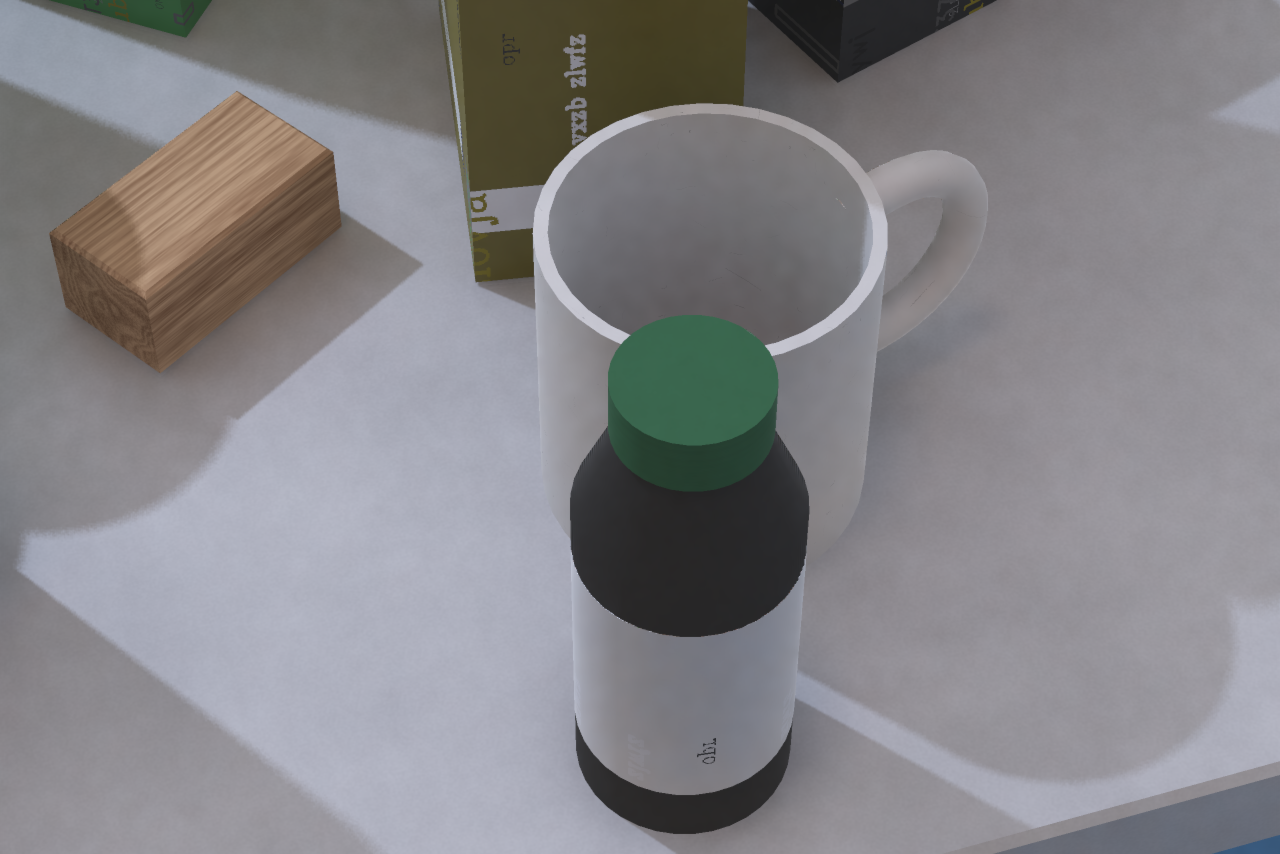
Q1. Out of the bottle near (687, 581) and the mug near (743, 259), which one is the farther away? Use a full sentence.
A1. Out of the bottle near (687, 581) and the mug near (743, 259), the one further from the camera is the mug.

Q2. how far is the surface at (845, 835) from the mug near (743, 259) in real life
Use a full sentence.
A2. From the mug near (743, 259) to the surface at (845, 835) it is 13.3 cm.

Q3. please estimate depth for the block near (197, 230)
Use a full sentence.
A3. The distance between the lens and the block near (197, 230) is 65.1 cm.

Q4. What distance separates the surface at (749, 750) from the camera? Use a full sentence.
A4. The range from the camera to the surface at (749, 750) is 56.7 cm.

Q5. what depth is the surface at (744, 614) at
Use a full sentence.
A5. The surface at (744, 614) has a depth from the camera of 52.9 cm.

